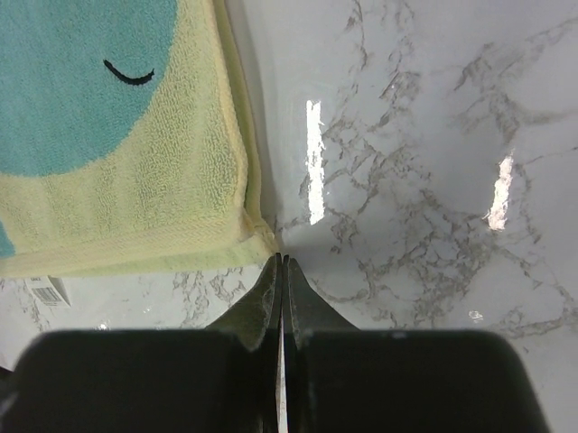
Tell me the distance from the viewpoint to the surface at (60,284). about 9.4 inches
what is distance of the surface at (457,135) to the camera about 4.4 inches
Is the surface at (384,151) more remote from the camera than the surface at (14,129)? Reply YES or NO. NO
For the surface at (224,253) and the surface at (274,342), which is farther from the camera? the surface at (224,253)
Distance from the surface at (14,129) to the surface at (384,151)? about 7.7 inches
Say the depth of the surface at (428,92). about 4.4 inches
Determine the distance from the surface at (274,342) to the surface at (457,135). about 3.4 inches
